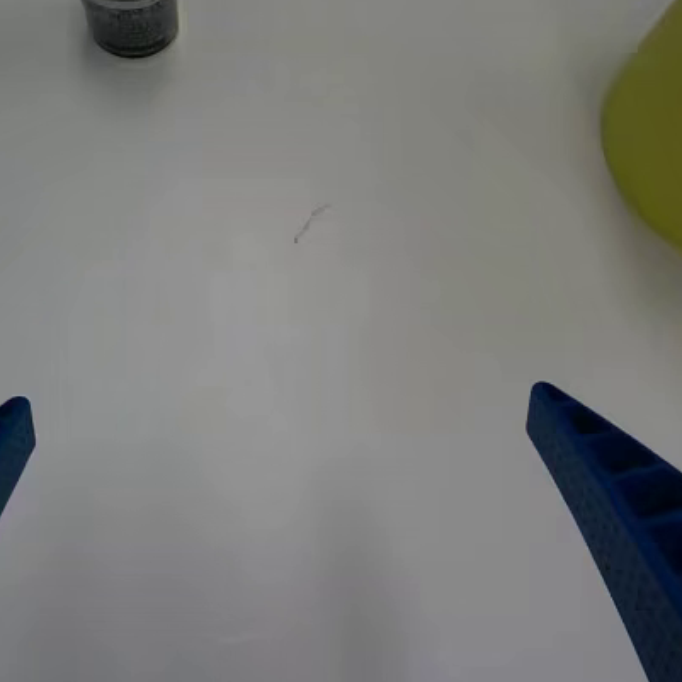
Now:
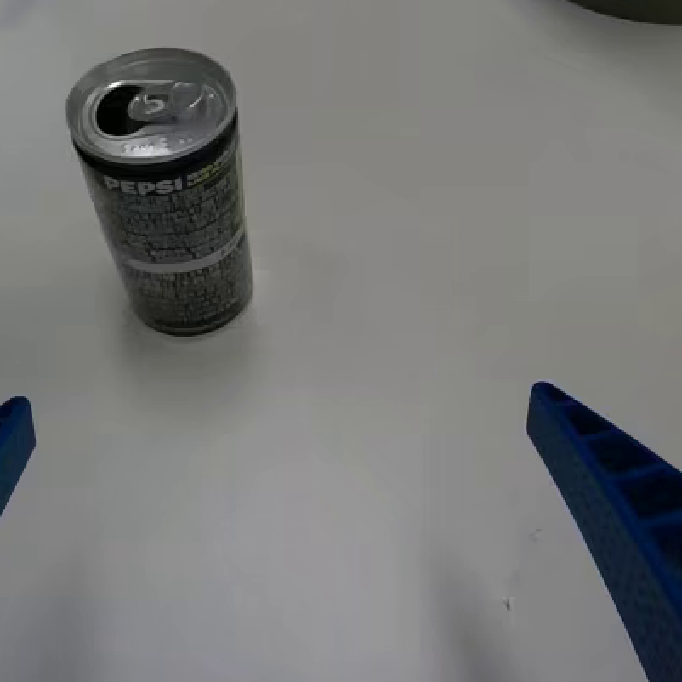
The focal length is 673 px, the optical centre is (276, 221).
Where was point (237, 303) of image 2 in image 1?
[163, 39]
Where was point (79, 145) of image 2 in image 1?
out of view
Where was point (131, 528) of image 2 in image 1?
[77, 169]
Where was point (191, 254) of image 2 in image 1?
out of view
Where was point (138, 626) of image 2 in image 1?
[77, 220]
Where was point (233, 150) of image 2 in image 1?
out of view
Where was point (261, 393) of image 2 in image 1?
[171, 102]
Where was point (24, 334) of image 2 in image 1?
[12, 41]
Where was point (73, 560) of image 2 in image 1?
[40, 181]
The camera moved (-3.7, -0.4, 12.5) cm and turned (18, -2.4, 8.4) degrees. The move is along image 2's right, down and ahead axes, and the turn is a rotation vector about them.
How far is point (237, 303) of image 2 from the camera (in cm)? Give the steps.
In image 1: (163, 39)
Lens distortion: small
Without the rotation = (163, 39) rotated by (-18, 2.4, -8.4) degrees = (186, 270)
Shift in x = 186 - 237 = -51 px
Pixels from centre = 186 - 276 = -90 px
Depth = (focal length * move right - pixels from centre * move ahead) / shift = (673 * (-3.7) - (-90) * 12.5) / (-51) = (-2490.1 - (-1125)) / (-51) = -1365.1 / (-51) = 26.8 cm
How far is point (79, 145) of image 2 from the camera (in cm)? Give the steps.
In image 1: out of view, so can't triangulate
Estimated depth ≈ 19.4 cm
